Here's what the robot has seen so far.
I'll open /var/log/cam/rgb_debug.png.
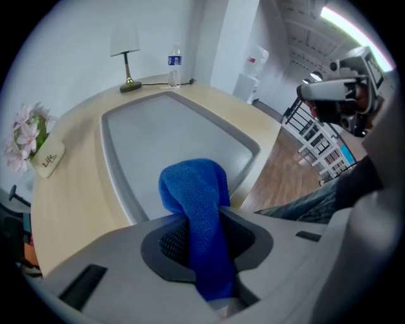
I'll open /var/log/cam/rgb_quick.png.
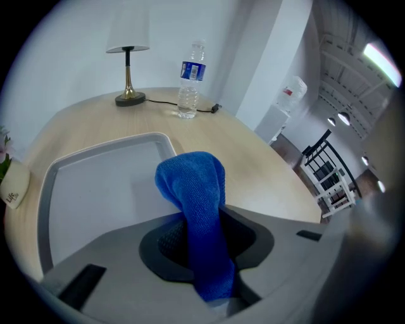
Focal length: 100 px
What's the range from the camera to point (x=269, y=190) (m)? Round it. 0.20 metres
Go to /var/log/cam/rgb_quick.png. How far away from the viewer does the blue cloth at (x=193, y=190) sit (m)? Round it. 0.09 metres
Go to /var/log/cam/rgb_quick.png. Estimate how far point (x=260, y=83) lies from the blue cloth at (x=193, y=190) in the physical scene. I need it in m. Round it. 0.97 metres
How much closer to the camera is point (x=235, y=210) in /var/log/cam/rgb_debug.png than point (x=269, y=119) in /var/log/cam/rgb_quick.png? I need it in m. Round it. 0.95 metres
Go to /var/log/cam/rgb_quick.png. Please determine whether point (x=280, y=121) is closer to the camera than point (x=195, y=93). No
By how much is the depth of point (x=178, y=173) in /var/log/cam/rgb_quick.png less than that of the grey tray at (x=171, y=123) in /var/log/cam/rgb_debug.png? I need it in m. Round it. 0.12 metres
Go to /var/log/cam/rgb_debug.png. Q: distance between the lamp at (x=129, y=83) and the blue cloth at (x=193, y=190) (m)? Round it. 0.65 metres
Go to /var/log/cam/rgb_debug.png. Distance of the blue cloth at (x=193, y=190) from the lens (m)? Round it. 0.10 metres
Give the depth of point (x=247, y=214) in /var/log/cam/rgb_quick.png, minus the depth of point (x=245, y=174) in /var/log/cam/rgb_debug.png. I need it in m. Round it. -0.09 metres
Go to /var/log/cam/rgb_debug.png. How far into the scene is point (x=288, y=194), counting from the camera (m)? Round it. 1.06 metres
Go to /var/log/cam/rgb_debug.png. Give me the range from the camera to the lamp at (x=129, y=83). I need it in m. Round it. 0.36 metres
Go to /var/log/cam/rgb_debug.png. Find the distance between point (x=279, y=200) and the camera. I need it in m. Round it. 0.99 metres
